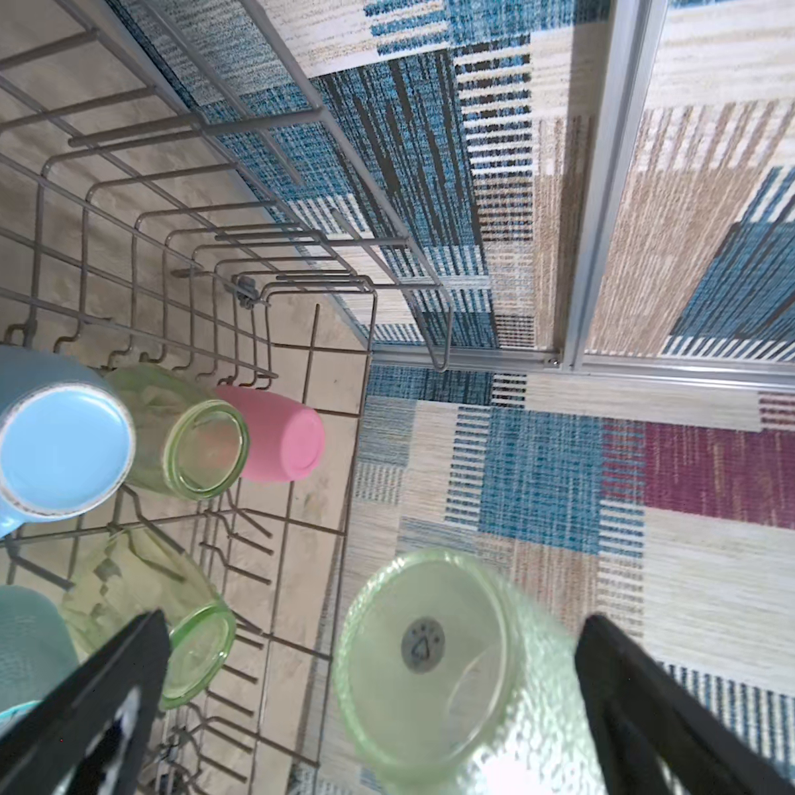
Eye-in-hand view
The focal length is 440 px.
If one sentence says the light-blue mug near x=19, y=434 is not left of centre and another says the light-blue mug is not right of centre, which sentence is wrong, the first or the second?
The first
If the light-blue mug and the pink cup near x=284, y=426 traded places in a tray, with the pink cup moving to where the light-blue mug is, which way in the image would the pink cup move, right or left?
Left
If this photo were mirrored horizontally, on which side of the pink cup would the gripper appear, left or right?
Left
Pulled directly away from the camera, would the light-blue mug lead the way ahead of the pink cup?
No
